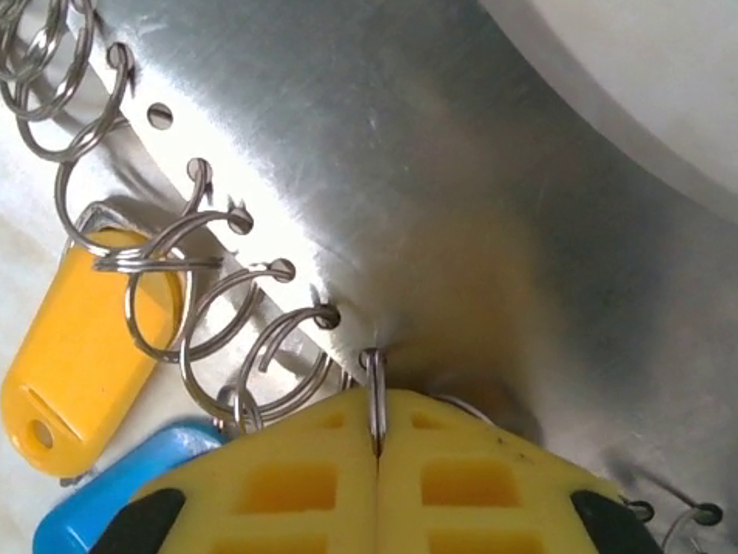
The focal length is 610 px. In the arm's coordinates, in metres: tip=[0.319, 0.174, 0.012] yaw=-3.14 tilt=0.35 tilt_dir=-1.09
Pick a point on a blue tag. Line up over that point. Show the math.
Blue tag: at (95, 505)
Spot straight below the gripper: (383, 411)
Gap right in the picture ≈ -0.051 m
Gap up in the picture ≈ -0.021 m
Picture right, in the arm's axes = (cos(yaw), sin(yaw)) = (cos(-3.14), sin(-3.14)) = (-1.000, -0.002)
Picture up, in the arm's axes = (-sin(yaw), cos(yaw)) = (0.002, -1.000)
Move = gap right × picture right + gap up × picture up = -0.051 × (-1.000, -0.002) + (-0.021) × (0.002, -1.000) = (0.051, 0.021) m
New position = tip + move = (0.319, 0.174) + (0.051, 0.021) = (0.370, 0.195) m
Distance to move = √(0.051² + 0.021²) = 0.055 m
Lined up before the move (within 0.02 m)? 0.055 ≥ 0.02, so no
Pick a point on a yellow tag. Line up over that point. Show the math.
Yellow tag: at (73, 356)
Spot straight below the gripper: (383, 411)
Gap right in the picture ≈ -0.051 m
Gap up in the picture ≈ 0.007 m
Picture right, in the arm's axes = (cos(yaw), sin(yaw)) = (cos(-3.14), sin(-3.14)) = (-1.000, -0.002)
Picture up, in the arm's axes = (-sin(yaw), cos(yaw)) = (0.002, -1.000)
Move = gap right × picture right + gap up × picture up = -0.051 × (-1.000, -0.002) + 0.007 × (0.002, -1.000) = (0.051, -0.007) m
New position = tip + move = (0.319, 0.174) + (0.051, -0.007) = (0.370, 0.167) m
Distance to move = √(0.051² + (-0.007)²) = 0.051 m
Lined up before the move (within 0.02 m)? 0.051 ≥ 0.02, so no
